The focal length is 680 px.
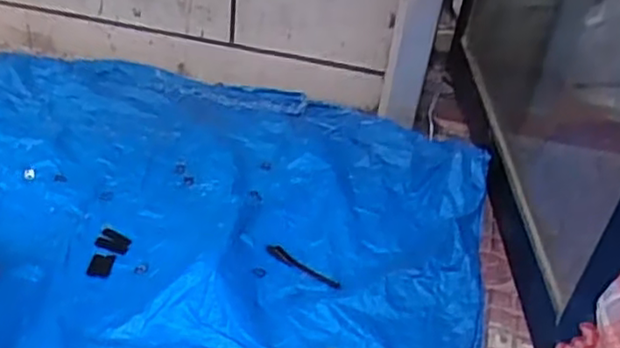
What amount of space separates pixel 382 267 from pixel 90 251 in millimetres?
486

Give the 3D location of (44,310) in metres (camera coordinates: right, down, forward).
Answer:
(-0.406, 0.209, 0.992)

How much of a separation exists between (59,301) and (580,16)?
121.6 centimetres

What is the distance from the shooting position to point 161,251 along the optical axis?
1.115 meters

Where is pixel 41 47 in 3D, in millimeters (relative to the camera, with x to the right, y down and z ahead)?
(-668, -315, 1638)

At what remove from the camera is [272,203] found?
48.39 inches

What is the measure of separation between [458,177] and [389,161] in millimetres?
172

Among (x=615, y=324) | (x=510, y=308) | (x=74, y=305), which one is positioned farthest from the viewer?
(x=510, y=308)

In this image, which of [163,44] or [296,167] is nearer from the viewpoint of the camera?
[296,167]

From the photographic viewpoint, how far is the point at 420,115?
1.501m

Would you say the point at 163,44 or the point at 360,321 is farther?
the point at 163,44

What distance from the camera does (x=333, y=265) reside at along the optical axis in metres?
1.132

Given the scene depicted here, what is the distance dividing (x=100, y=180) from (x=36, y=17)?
0.548m

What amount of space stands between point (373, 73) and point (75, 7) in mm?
683

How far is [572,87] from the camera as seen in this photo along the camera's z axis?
5.066 feet

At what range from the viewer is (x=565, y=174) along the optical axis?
1434 mm

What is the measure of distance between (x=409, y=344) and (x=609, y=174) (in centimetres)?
68.1

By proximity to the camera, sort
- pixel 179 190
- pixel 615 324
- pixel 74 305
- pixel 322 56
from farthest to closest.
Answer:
pixel 322 56
pixel 179 190
pixel 74 305
pixel 615 324

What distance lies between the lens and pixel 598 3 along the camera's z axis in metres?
1.538

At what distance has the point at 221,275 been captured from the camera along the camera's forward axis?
3.379 feet

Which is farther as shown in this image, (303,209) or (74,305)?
(303,209)

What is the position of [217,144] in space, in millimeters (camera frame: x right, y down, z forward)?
(-187, -59, 1350)

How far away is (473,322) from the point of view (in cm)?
106.7
